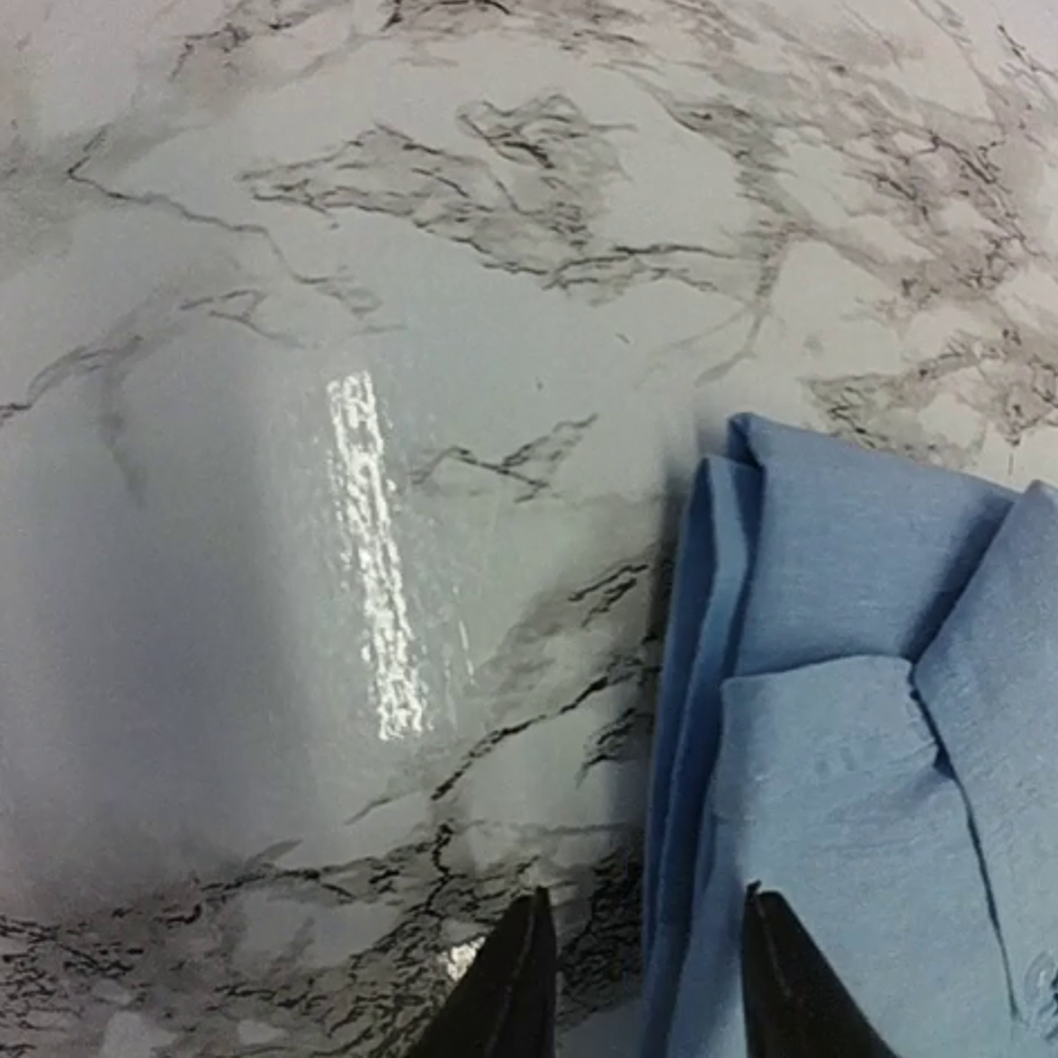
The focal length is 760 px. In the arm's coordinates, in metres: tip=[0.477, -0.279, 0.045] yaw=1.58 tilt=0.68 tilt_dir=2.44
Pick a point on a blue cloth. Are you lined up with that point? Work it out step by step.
Blue cloth: at (899, 738)
Going straight down, the gripper lands at: (556, 853)
Error right in the picture ≈ 0.049 m
Error up in the picture ≈ 0.021 m
Picture right, in the arm's axes = (cos(yaw), sin(yaw)) = (cos(1.58), sin(1.58)) = (-0.009, 1.000)
Picture up, in the arm's axes = (-sin(yaw), cos(yaw)) = (-1.000, -0.009)
Move = error right * picture right + error up * picture up = 0.049 * (-0.009, 1.000) + 0.021 * (-1.000, -0.009) = (-0.021, 0.049) m
Goal = tip + move = (0.477, -0.279) + (-0.021, 0.049) = (0.456, -0.230) m
Length of the move = sqrt((-0.021)^2 + 0.049^2) = 0.053 m
Lined up (within 0.02 m)? 0.053 >= 0.02, so no
